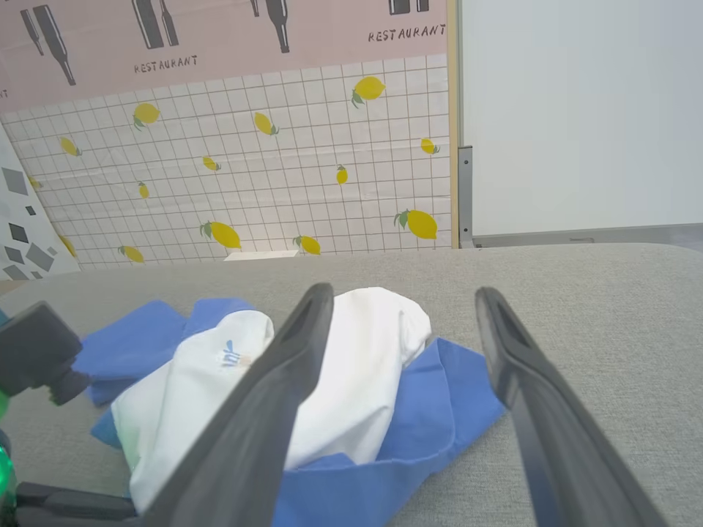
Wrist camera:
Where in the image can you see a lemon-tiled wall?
(253, 183)
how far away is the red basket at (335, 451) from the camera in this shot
Not in frame
